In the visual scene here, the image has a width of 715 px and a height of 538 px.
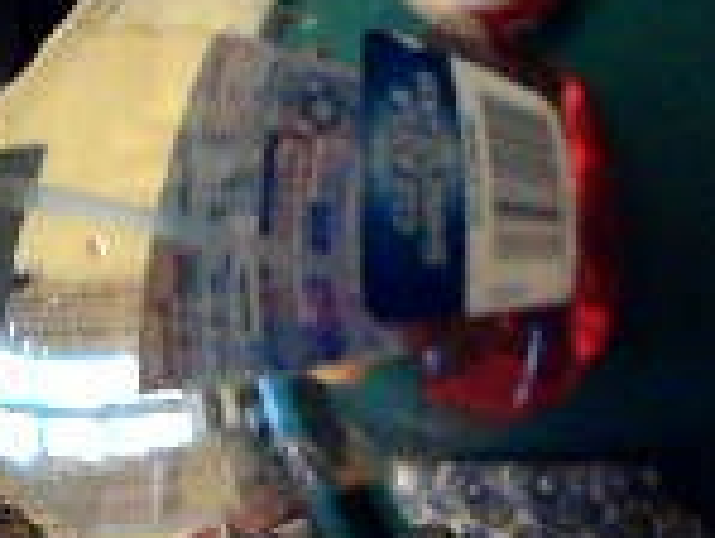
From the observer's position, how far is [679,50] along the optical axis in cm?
7.8

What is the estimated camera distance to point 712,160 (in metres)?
0.073

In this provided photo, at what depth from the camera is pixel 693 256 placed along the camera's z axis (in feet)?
0.264

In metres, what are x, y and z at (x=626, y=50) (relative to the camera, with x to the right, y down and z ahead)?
(0.086, -0.074, 0.095)

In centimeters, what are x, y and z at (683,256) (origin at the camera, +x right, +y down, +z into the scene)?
(9.0, -0.1, 8.3)

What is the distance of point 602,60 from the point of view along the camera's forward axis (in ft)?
0.343

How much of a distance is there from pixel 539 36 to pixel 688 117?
0.254ft

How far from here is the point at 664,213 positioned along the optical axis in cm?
8.9

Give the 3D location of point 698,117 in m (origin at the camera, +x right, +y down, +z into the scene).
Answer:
(0.095, -0.043, 0.076)

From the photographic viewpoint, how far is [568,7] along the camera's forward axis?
0.115m

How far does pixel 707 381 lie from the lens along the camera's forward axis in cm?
7.5

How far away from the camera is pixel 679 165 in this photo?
0.083 meters

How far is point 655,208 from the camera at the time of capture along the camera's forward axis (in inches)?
3.60
